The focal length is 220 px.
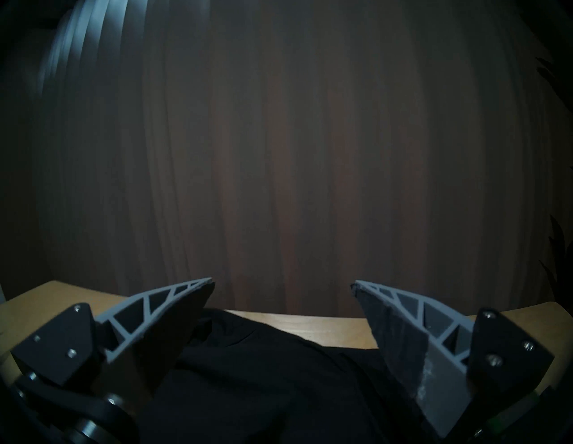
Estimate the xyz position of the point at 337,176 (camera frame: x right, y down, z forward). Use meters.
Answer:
(0.196, -0.159, 0.777)

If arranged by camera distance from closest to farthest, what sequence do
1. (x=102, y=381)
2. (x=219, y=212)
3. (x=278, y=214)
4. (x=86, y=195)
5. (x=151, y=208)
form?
(x=102, y=381)
(x=278, y=214)
(x=219, y=212)
(x=151, y=208)
(x=86, y=195)

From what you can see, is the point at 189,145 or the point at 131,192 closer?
the point at 189,145

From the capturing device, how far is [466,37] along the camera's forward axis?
21.51 inches

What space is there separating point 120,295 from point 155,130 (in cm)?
100.2

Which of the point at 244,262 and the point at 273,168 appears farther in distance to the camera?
the point at 244,262

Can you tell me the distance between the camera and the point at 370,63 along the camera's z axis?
666 millimetres

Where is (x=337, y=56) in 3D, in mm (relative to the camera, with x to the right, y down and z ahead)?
(187, -573, 691)

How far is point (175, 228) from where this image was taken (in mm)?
1011

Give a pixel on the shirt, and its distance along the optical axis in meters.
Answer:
(279,372), 0.193 meters

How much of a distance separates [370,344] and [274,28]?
3.334 ft

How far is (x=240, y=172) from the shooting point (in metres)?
0.88

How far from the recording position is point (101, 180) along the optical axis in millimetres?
1074

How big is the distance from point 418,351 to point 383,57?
88.5 centimetres

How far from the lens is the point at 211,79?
835mm

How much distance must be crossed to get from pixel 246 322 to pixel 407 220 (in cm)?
66.5

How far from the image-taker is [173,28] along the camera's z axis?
2.720 ft

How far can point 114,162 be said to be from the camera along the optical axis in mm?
1032
